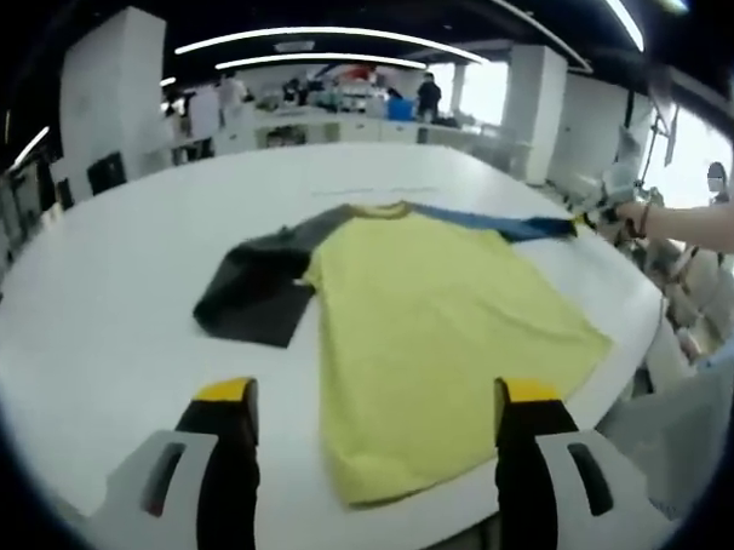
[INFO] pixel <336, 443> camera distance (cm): 16.3
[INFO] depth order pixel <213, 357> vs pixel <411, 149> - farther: pixel <411, 149>
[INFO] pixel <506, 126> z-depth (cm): 349.4
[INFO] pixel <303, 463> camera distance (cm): 14.9
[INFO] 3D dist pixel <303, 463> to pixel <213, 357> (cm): 13.3
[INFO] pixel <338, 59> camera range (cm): 427.2
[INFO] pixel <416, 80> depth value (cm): 451.8
